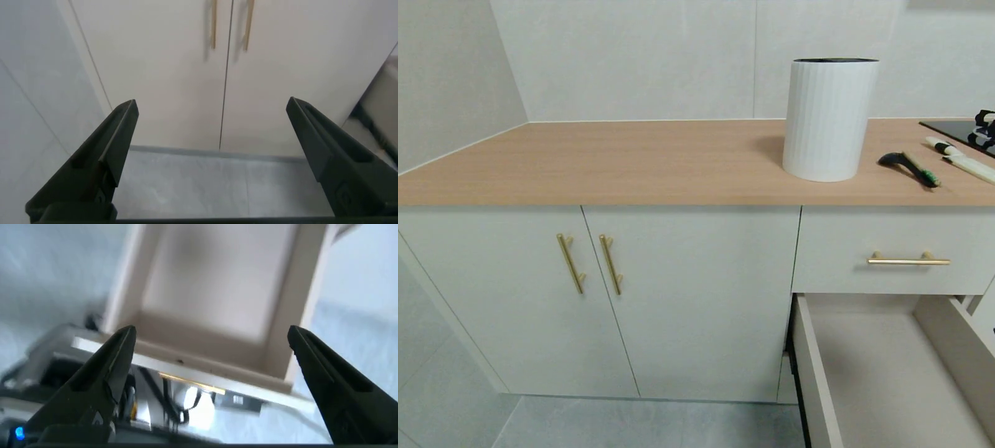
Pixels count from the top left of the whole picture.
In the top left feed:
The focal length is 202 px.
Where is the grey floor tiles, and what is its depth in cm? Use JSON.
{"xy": [205, 180], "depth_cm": 84.0}
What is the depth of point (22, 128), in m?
0.434
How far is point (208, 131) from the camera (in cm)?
74.7
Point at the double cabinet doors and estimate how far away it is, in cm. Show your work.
Position in the image: (280, 81)
Edges: (100, 78), (372, 78)
Size in pixels = 372 - 100 = 272 px
Physical size: about 78.3 cm
Distance from the camera = focal length * physical size / size in pixels = 202 * 78.3 / 272 = 58.1 cm
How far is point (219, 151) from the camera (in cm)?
81.7
